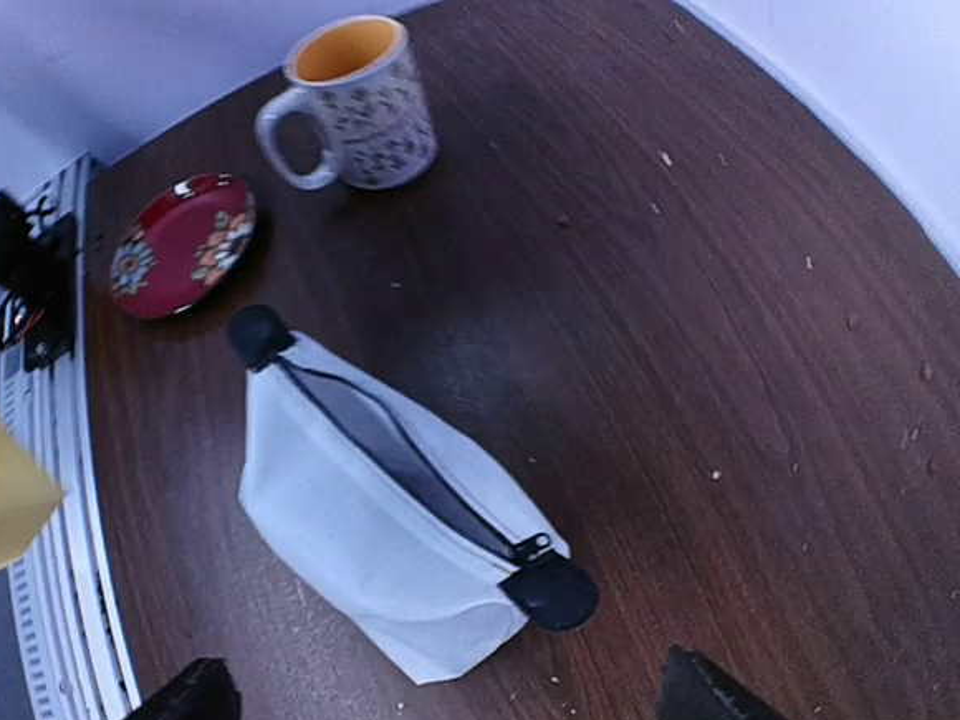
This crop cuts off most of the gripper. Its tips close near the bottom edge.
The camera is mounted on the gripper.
three-part end effector move to the patterned mug near (x=356, y=100): 5.8 cm left / 13.2 cm up / 33.1 cm forward.
finger-to-pouch near (x=373, y=522) gap: 17.4 cm.
